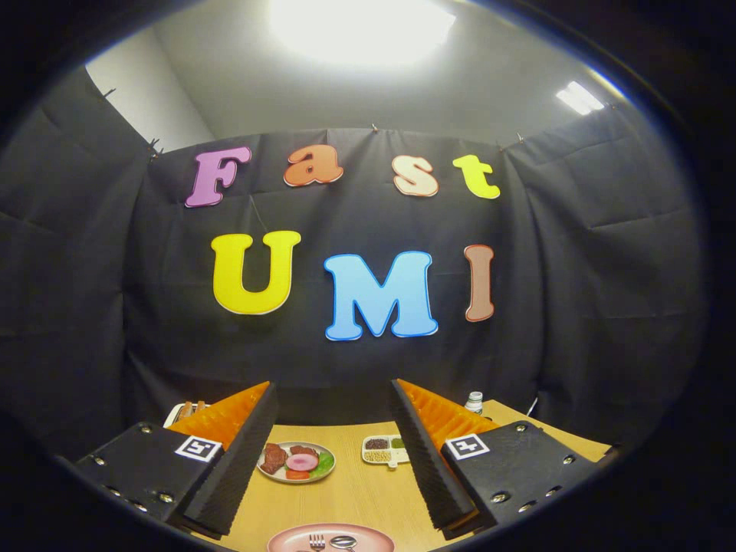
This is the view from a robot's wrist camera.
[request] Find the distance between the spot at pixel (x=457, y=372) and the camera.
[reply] About 78.1 cm
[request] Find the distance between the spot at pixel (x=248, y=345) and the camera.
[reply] About 66.4 cm
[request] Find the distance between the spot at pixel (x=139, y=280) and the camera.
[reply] About 60.5 cm
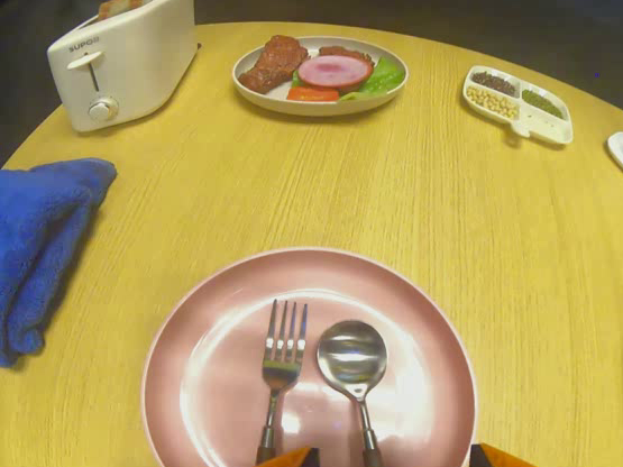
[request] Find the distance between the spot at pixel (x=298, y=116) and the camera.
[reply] About 38.2 cm
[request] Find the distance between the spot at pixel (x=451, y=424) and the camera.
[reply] About 18.0 cm
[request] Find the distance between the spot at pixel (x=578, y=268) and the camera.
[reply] About 27.2 cm
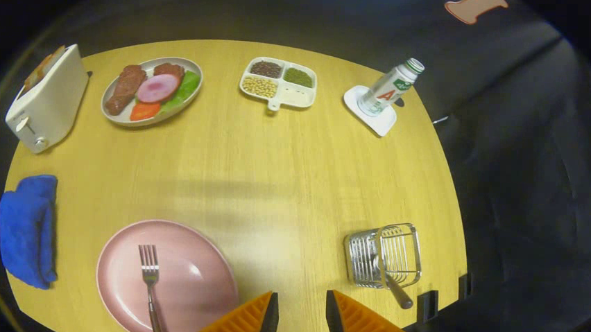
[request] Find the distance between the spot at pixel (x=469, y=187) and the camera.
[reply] About 70.9 cm
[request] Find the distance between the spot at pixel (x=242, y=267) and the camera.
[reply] About 27.6 cm
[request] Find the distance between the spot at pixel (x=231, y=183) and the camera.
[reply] About 33.3 cm
